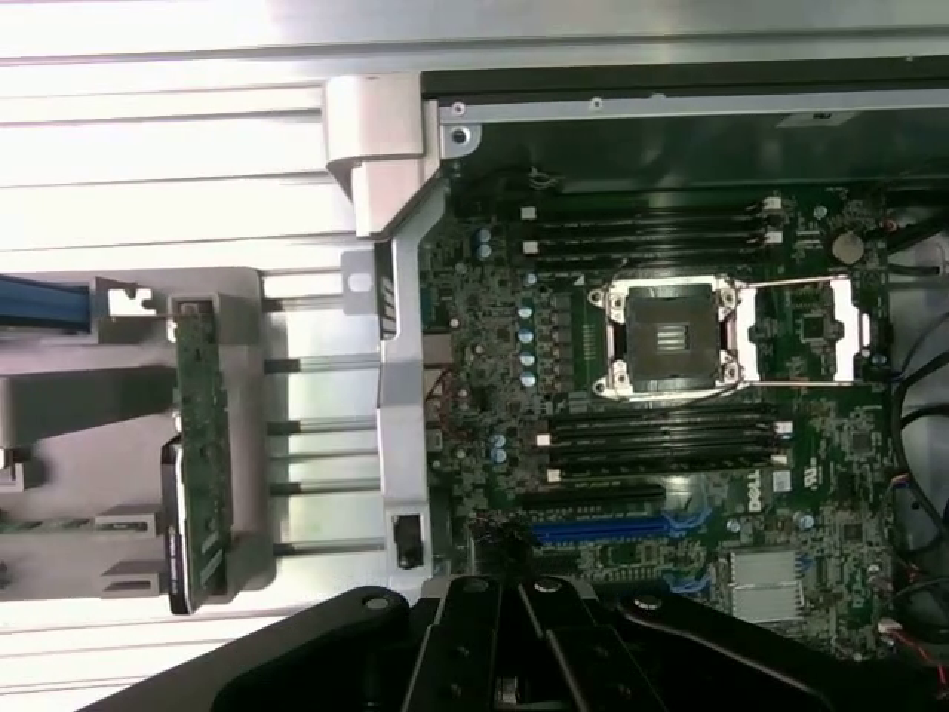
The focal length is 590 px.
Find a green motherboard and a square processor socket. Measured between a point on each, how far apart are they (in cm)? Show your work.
Green motherboard: pixel (730, 493), depth: about 36.8 cm
Square processor socket: pixel (673, 334), depth: about 36.2 cm
Offset across the image: about 10.7 cm
Depth offset = 36.8 - 36.2 = 0.6 cm
Straight-line distance = sqrt(offset across the image^2 + depth offset^2) = sqrt(10.7^2 + 0.6^2) = 10.7 cm
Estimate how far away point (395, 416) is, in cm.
20.9
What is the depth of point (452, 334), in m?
0.36
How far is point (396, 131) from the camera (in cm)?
20.7
